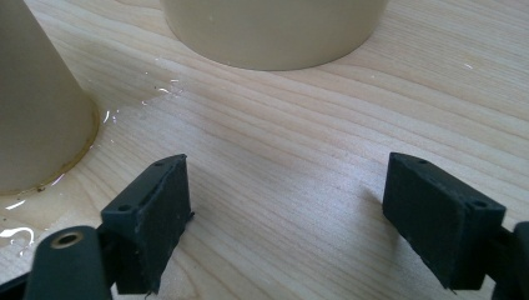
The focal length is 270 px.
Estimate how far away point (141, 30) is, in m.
0.15
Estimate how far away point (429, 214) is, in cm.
6.9
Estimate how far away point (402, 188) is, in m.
0.08
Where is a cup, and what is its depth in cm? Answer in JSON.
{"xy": [257, 34], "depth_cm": 12.1}
